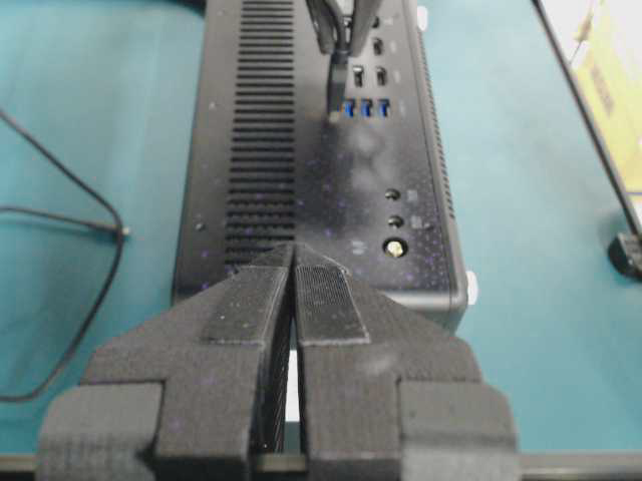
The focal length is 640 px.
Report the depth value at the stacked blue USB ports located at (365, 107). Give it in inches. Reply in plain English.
In camera coordinates, the stacked blue USB ports located at (365, 107) has a depth of 12.9 inches.
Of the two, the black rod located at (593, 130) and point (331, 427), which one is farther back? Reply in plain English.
Of the black rod located at (593, 130) and point (331, 427), the one with the larger depth is the black rod located at (593, 130).
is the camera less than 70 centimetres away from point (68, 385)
Yes.
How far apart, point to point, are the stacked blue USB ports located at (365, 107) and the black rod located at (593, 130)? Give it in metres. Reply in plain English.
The stacked blue USB ports located at (365, 107) and the black rod located at (593, 130) sit about 0.376 metres from each other.
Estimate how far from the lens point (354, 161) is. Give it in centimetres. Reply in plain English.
From where the picture was taken, point (354, 161) is about 30.2 centimetres away.
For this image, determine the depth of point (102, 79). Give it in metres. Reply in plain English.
Point (102, 79) appears at a camera distance of 0.622 metres.
